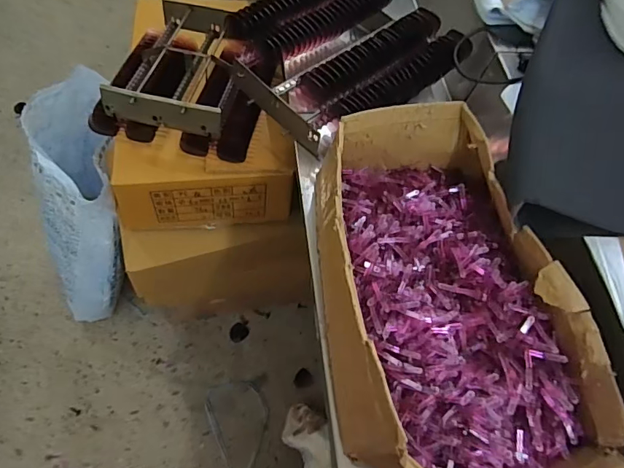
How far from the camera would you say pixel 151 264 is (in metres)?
0.912

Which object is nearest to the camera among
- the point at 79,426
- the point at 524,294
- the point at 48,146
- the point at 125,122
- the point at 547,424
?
the point at 547,424

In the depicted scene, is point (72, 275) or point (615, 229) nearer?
point (615, 229)

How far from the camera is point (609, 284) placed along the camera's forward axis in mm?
559

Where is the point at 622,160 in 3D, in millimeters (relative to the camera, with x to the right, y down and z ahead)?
(362, -89, 578)

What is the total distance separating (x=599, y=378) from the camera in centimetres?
53.5

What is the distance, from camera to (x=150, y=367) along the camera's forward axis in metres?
1.273

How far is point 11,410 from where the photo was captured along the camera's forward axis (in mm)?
1170

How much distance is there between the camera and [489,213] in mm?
709

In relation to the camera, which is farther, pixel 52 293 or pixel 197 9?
pixel 52 293

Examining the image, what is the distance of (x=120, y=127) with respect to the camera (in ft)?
2.680

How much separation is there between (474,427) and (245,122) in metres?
0.576

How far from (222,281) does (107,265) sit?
0.408 meters

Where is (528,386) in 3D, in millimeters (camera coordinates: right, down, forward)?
(235, 166, 552)

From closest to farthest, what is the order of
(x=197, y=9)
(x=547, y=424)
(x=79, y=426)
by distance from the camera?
(x=547, y=424) < (x=197, y=9) < (x=79, y=426)

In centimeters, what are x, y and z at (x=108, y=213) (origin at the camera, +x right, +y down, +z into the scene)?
(-41.1, -4.1, 90.7)

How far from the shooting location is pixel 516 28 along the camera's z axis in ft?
2.419

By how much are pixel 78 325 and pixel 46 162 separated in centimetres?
60.0

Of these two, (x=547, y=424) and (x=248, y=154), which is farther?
(x=248, y=154)

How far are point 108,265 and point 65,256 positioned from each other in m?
0.141

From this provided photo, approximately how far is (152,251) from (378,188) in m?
0.473

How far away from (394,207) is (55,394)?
3.478ft

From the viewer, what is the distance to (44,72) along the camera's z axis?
1658 millimetres
